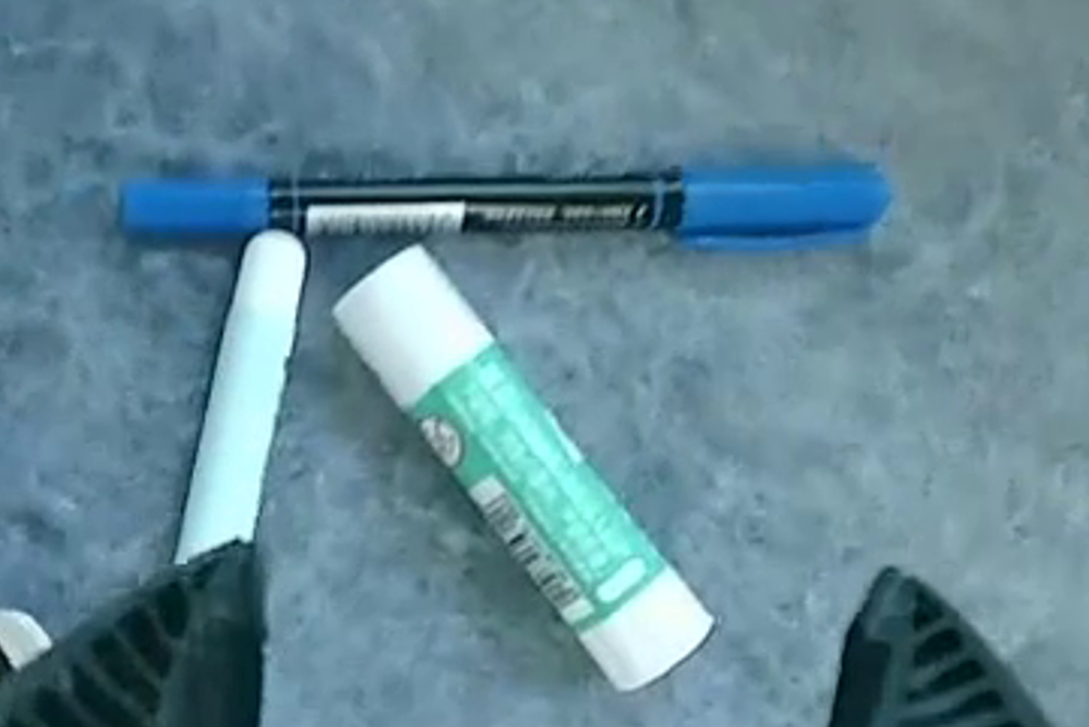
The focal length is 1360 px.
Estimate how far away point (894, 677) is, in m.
0.10
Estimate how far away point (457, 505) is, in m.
0.24
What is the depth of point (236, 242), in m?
0.24
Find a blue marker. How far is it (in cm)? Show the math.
Position in the image: (496, 203)
Endpoints: (119, 206), (888, 206)
Size in the image = 888 - 119 = 769 px
Actual size ≈ 14.2 cm
Depth = focal length · actual size / size in the image = 1360 · 14.2 / 769 = 25.1 cm
